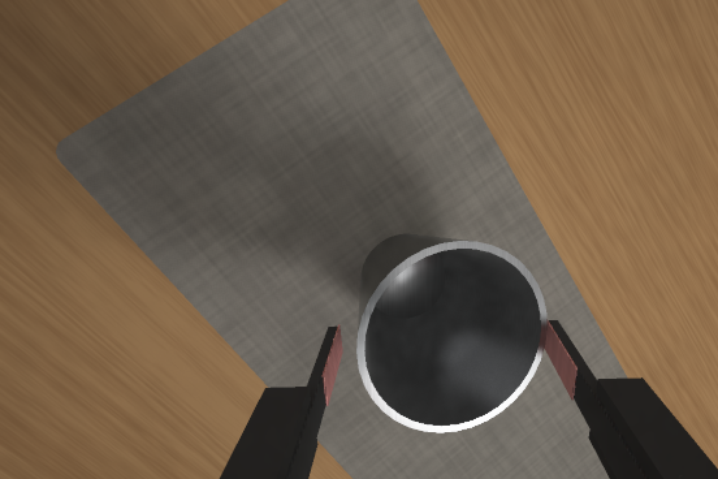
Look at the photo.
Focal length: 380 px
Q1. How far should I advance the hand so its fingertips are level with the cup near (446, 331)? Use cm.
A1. That'd be 4.1 cm.

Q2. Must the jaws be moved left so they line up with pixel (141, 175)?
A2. yes

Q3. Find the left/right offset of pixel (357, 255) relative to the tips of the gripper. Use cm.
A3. It comes to 4.7 cm to the left.

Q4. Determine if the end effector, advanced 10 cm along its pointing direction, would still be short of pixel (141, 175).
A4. no

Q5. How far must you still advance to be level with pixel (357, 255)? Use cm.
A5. About 6.7 cm, forward only.

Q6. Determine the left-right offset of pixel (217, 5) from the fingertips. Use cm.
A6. 11.2 cm to the left.

